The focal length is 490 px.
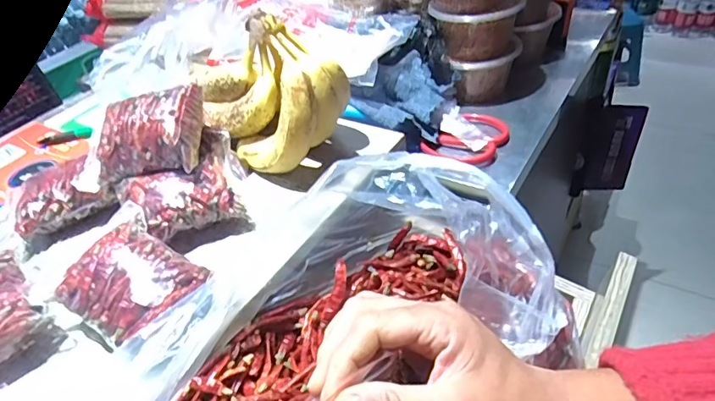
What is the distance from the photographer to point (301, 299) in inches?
15.59

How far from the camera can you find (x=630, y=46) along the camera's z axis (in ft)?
6.37

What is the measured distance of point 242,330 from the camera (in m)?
0.37

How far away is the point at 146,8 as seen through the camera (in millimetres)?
808

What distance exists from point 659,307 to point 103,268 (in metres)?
1.37

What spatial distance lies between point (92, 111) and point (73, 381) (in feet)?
1.28

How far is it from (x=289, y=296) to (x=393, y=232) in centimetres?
9.9

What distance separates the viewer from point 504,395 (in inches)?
9.62

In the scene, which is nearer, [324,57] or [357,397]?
[357,397]

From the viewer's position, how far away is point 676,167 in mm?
1622

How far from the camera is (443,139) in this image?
21.78 inches

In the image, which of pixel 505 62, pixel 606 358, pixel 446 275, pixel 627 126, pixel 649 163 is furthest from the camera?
pixel 649 163

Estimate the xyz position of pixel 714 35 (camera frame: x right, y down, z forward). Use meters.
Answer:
(1.523, -0.703, 2.077)

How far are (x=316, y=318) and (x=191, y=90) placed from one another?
0.22 meters

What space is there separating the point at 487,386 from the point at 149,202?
0.30 meters

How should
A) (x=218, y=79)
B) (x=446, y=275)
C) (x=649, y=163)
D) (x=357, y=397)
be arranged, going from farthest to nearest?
(x=649, y=163) → (x=218, y=79) → (x=446, y=275) → (x=357, y=397)

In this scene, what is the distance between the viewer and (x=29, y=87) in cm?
148.1

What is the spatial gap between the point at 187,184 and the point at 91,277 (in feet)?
0.36

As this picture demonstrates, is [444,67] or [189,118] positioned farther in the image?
[444,67]

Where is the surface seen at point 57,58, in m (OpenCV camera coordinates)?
(-0.942, -0.445, 1.528)

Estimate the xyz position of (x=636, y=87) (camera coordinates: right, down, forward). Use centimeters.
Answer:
(113.0, -45.8, 197.1)

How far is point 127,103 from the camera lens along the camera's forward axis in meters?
0.42
